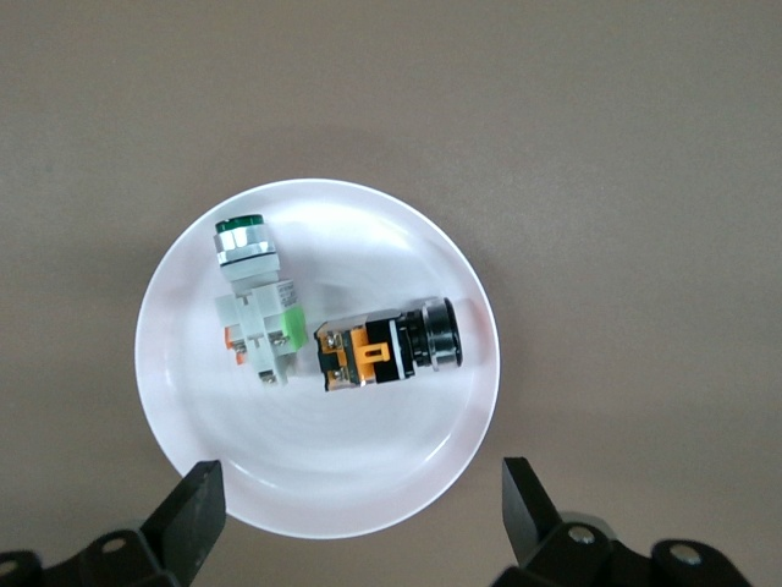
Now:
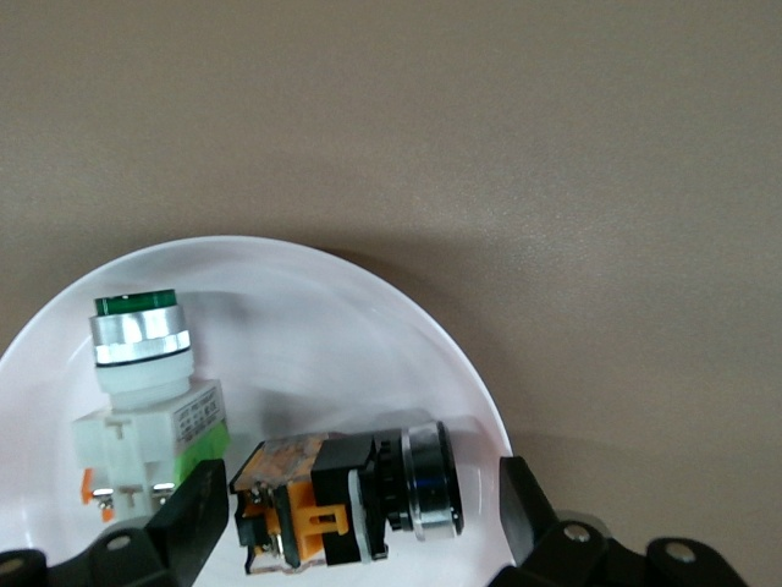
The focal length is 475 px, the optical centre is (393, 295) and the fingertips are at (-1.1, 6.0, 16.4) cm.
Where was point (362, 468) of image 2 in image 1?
[398, 320]
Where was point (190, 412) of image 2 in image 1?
[283, 290]
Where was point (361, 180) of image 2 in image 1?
[388, 144]
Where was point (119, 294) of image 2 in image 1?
[230, 218]
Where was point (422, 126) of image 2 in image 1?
[428, 105]
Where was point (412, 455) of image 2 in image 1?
[428, 315]
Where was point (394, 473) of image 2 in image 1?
[417, 325]
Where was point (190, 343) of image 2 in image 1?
[275, 249]
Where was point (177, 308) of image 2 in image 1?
[266, 226]
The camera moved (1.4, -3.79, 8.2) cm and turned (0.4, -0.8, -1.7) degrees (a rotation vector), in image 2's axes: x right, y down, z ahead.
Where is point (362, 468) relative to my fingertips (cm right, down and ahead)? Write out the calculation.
In image 1: (398, 320)
Lens distortion: small
Without the rotation = (398, 320) rotated by (-0.4, 0.8, 1.7) degrees = (404, 324)
Parallax in y = 324 - 468 = -144 px
Pixels from centre = 324 - 295 = 29 px
Depth = (focal length * move down - pixels from centre * move ahead) / parallax = (475 * (-3.79) - 29 * 8.2) / (-144) = (-1800.25 - 237.8) / (-144) = -2038.05 / (-144) = 14.2 cm
Right of the camera = (x - centre x) * depth / focal length = (362 - 393) * 14.2 / 475 = -0.9 cm
Down from the camera = (y - centre y) * depth / focal length = (468 - 295) * 14.2 / 475 = 5.2 cm
Offset = (right, down, depth) - fingertips = (-0.9, 5.2, 14.2) - (-1.1, 6.0, 16.4) = (0.2, -0.8, -2.2) cm
Between the fingers? maybe
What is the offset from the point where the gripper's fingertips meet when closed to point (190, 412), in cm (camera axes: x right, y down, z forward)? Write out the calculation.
In image 1: (283, 290)
Lens distortion: small
Without the rotation = (283, 290) rotated by (-0.4, 0.8, 1.7) degrees = (290, 290)
Parallax in y = 290 - 412 = -122 px
Pixels from centre = 290 - 295 = -5 px
Depth = (focal length * move down - pixels from centre * move ahead) / parallax = (475 * (-3.79) - (-5) * 8.2) / (-122) = (-1800.25 - (-41)) / (-122) = -1759.25 / (-122) = 14.4 cm
Right of the camera = (x - centre x) * depth / focal length = (190 - 393) * 14.4 / 475 = -6.2 cm
Down from the camera = (y - centre y) * depth / focal length = (412 - 295) * 14.4 / 475 = 3.5 cm
Offset = (right, down, depth) - fingertips = (-6.2, 3.5, 14.4) - (-1.1, 6.0, 16.4) = (-5.1, -2.5, -2.0) cm
Between the fingers? no
